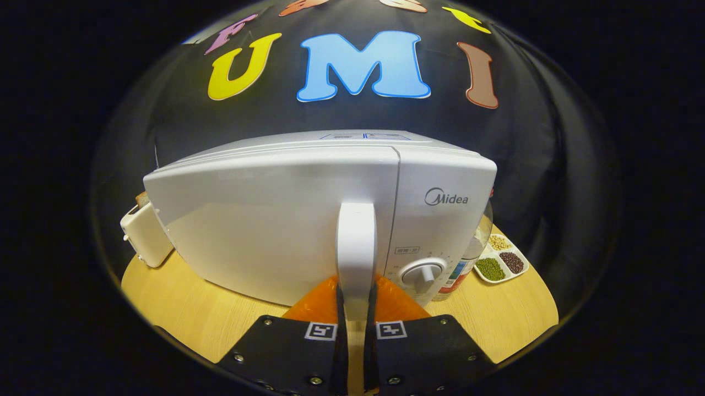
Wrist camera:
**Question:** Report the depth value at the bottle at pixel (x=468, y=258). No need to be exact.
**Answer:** About 17 centimeters

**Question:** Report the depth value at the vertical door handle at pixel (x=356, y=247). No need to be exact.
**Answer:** About 9 centimeters

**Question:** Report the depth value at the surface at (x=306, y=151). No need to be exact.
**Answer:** About 10 centimeters

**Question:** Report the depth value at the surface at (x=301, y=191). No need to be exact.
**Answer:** About 10 centimeters

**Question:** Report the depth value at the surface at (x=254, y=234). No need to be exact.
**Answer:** About 13 centimeters

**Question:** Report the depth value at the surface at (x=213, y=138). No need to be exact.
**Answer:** About 43 centimeters

